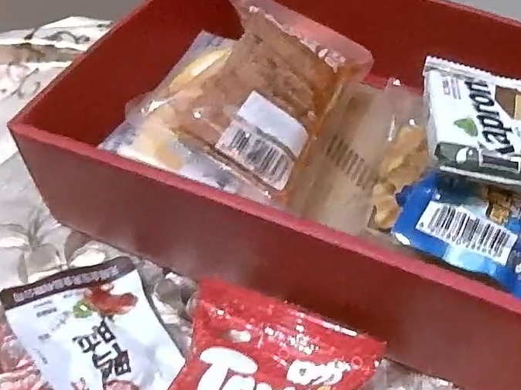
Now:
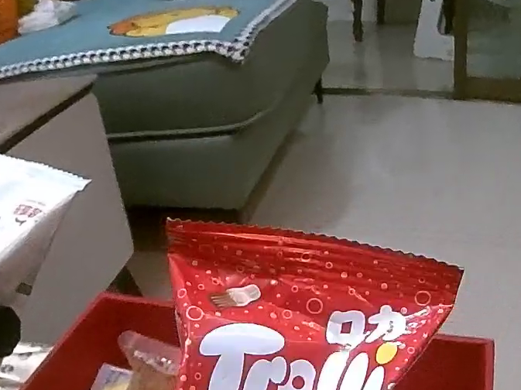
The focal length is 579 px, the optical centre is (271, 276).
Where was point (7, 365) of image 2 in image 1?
[82, 37]
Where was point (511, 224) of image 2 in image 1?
out of view
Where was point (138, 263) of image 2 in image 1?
out of view
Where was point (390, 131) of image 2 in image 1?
out of view
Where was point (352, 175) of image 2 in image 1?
out of view
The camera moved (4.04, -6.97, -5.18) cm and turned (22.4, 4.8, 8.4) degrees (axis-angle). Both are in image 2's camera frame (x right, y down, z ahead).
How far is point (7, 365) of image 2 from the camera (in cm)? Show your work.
In image 1: (82, 37)
Lens distortion: too large to triangulate
Estimated depth ≈ 43.7 cm
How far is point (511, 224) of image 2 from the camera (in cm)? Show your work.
In image 1: out of view, so can't triangulate
Estimated depth ≈ 106.4 cm
